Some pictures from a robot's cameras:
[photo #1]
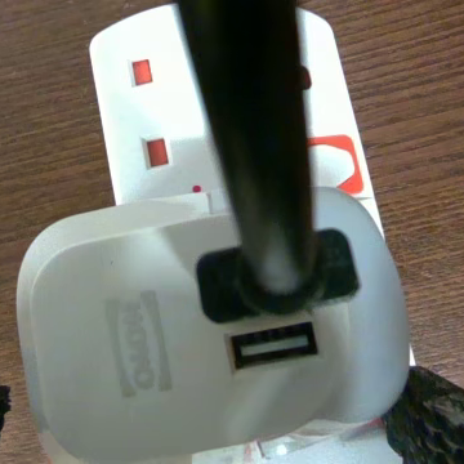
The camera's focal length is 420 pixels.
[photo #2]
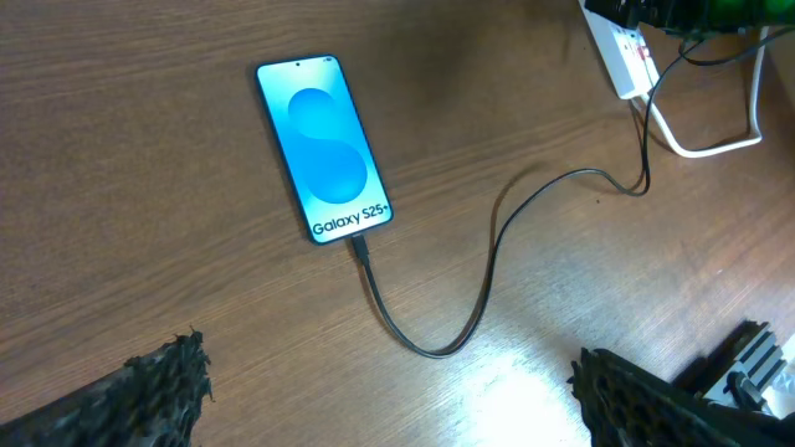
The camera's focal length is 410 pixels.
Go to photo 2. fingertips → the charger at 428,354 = 0.273 m.
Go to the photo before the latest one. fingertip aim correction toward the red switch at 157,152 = 0.011 m to the left, then 0.044 m up.
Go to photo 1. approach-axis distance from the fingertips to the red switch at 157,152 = 0.037 m.
